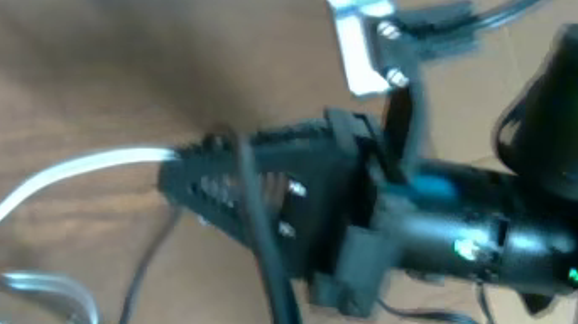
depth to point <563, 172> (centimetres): 22.8
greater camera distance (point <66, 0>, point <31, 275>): point <66, 0>
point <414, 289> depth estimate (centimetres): 78.0
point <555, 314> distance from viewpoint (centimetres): 87.0
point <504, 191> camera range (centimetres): 25.2
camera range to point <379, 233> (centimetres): 21.7
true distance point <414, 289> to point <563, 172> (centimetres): 58.5
